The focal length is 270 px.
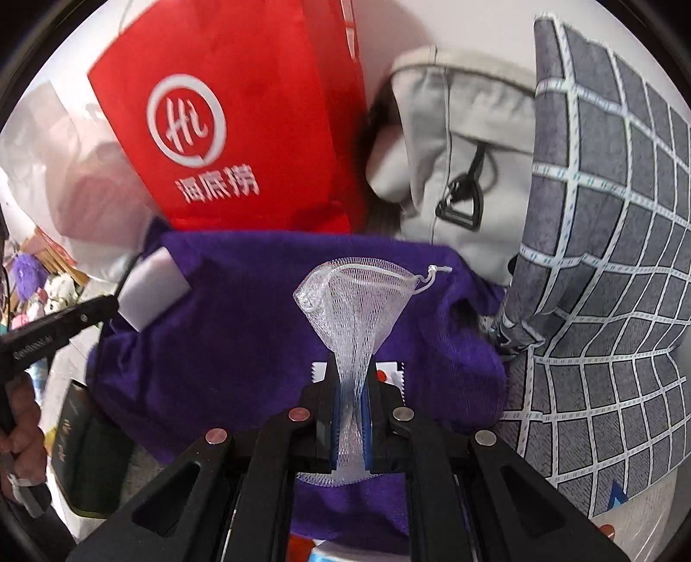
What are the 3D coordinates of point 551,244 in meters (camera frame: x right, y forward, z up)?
(0.095, 0.098, 0.024)

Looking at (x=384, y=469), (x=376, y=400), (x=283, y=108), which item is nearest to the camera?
(x=384, y=469)

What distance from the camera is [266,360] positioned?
192 millimetres

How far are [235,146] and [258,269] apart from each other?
118 millimetres

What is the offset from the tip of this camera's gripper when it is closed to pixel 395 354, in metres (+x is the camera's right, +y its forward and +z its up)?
(0.030, 0.054, -0.006)

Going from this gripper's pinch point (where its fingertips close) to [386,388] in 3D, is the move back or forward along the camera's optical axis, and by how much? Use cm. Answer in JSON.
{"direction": "back", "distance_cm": 3.6}

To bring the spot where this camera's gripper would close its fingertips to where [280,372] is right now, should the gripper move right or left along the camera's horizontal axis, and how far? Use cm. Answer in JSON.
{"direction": "left", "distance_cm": 5.3}

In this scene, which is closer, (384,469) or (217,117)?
(384,469)

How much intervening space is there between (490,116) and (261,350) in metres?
0.23

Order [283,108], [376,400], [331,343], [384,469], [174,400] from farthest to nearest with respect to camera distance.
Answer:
[174,400] > [283,108] > [331,343] > [376,400] > [384,469]

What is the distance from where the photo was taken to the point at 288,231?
22.4 centimetres

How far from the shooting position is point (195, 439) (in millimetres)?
157

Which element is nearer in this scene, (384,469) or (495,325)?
(384,469)

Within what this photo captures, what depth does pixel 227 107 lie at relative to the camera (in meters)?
0.13

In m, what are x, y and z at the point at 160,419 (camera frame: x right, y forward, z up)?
(-0.164, 0.167, -0.107)

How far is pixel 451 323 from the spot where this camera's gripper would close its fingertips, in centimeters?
6.6

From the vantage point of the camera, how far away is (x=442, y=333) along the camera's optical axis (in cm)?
15.2

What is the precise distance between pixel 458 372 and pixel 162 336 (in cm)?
26.2

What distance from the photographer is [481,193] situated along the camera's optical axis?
155mm

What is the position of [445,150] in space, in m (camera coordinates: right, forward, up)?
(0.064, 0.154, 0.098)

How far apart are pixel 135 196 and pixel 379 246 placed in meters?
0.30

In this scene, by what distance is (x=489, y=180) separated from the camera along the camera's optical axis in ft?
0.48

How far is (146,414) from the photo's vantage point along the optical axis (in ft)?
0.55

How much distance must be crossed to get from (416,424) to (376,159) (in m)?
0.19

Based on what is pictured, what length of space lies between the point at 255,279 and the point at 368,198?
129 millimetres

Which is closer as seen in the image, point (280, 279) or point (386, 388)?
point (386, 388)

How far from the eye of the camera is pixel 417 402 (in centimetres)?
14.7
